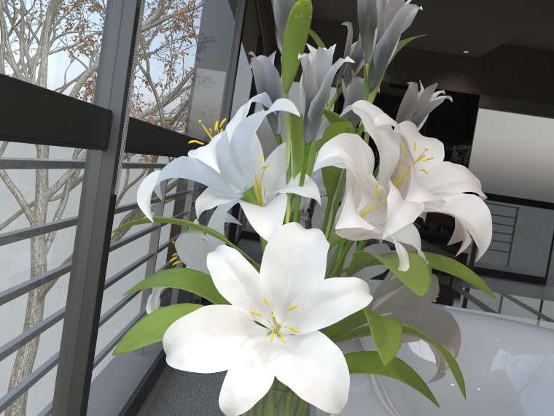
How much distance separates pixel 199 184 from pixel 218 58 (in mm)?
1033

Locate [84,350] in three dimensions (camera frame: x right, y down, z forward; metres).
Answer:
(-0.45, 0.34, 1.51)

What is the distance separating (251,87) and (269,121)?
3.29 m

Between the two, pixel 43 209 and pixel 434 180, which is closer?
pixel 434 180

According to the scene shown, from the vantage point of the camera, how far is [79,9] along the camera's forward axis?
38.1 ft

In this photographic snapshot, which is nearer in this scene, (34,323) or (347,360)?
(347,360)

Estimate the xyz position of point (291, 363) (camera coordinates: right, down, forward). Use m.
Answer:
(0.02, 0.16, 0.68)

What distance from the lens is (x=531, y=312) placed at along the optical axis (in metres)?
4.18

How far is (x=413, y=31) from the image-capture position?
4.07m

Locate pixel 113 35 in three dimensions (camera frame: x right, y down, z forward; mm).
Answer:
(-816, -860, 3177)

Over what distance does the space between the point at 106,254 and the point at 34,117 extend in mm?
577

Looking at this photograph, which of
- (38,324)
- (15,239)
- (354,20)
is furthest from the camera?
(354,20)

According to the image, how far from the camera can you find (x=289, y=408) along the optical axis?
80cm

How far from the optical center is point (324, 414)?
2.73 feet

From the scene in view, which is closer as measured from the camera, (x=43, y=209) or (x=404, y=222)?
(x=404, y=222)

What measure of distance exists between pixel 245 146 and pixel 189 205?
159 inches

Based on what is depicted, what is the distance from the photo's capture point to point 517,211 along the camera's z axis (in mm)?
4134

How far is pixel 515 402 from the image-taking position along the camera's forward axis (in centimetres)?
269

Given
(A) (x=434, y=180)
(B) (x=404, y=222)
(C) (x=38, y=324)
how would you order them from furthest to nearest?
(C) (x=38, y=324) > (A) (x=434, y=180) > (B) (x=404, y=222)

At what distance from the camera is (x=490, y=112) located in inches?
161

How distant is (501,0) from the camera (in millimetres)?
4056

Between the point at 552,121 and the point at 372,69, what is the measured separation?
12.2 ft

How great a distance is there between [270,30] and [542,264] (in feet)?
7.41
